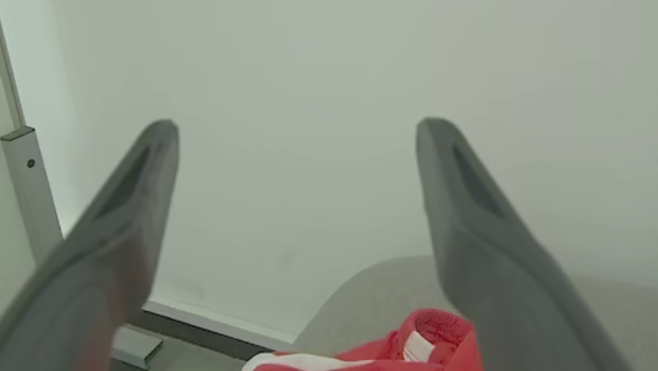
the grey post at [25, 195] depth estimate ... 32.6 inches
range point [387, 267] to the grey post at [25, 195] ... 22.2 inches
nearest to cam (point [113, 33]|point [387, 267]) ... point [387, 267]
